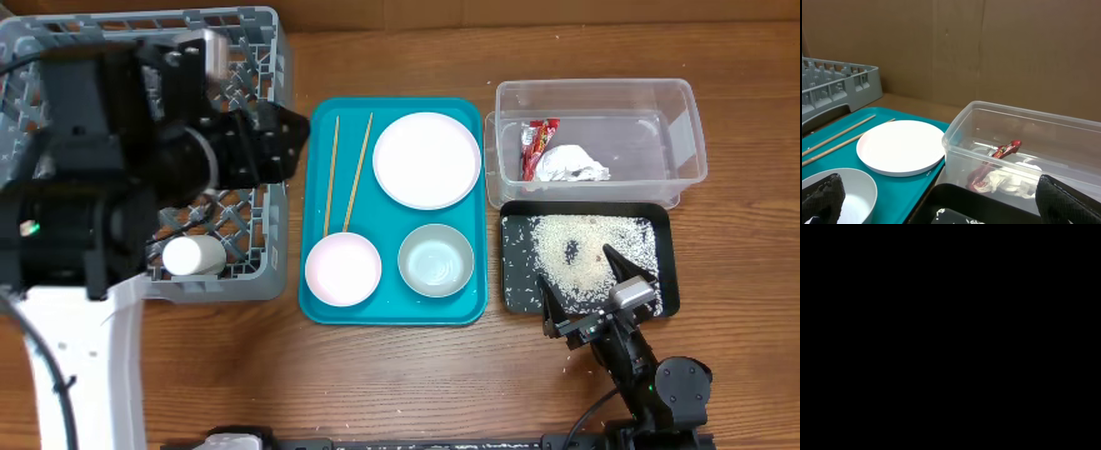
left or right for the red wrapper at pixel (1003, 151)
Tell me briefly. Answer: Right, as far as I can tell.
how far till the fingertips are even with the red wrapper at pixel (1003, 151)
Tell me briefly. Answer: Estimated 8.7 inches.
